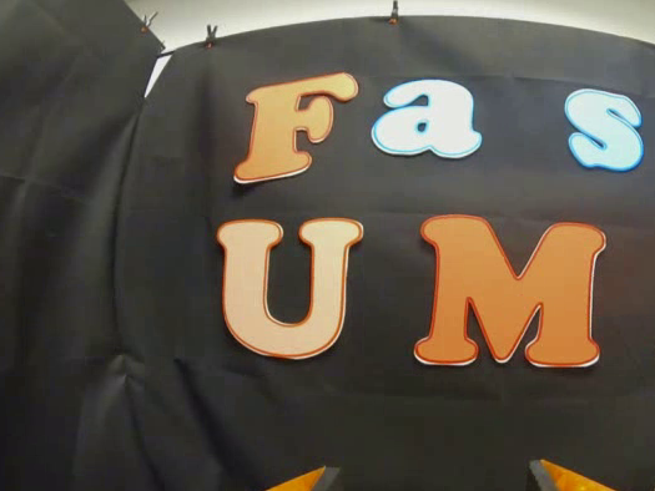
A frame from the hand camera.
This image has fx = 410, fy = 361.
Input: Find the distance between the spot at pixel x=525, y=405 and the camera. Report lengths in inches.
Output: Roughly 21.3 in.
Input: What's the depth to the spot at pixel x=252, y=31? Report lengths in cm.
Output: Roughly 95.9 cm.
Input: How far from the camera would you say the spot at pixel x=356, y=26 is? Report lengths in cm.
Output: Roughly 86.3 cm.
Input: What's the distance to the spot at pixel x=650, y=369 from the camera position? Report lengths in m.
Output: Roughly 0.474 m.
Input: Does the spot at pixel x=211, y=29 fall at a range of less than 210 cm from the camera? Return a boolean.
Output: True
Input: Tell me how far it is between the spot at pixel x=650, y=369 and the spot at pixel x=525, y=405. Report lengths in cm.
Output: Roughly 24.4 cm.
